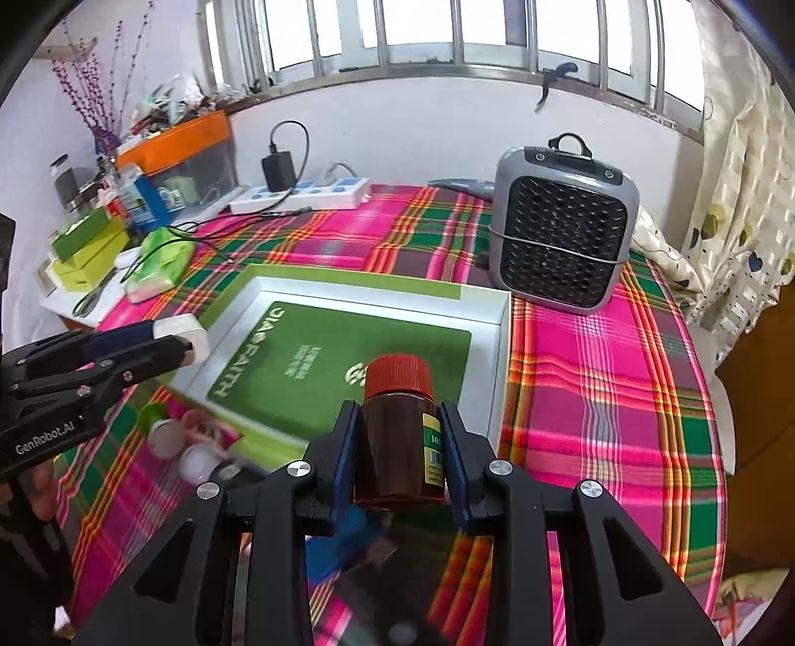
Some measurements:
**Question:** So which one is bigger in real life, the grey heater or the brown bottle?
**Answer:** The grey heater.

**Question:** The grey heater stays put while the brown bottle is moved to it. Is that move closer to the camera or farther from the camera?
**Answer:** Farther.

**Question:** Taking the brown bottle as the fixed target, in which direction, right or left, must the grey heater travel within the frame?
**Answer:** Left.

**Question:** On screen, is the brown bottle positioned down or up compared with the grey heater?
**Answer:** Down.

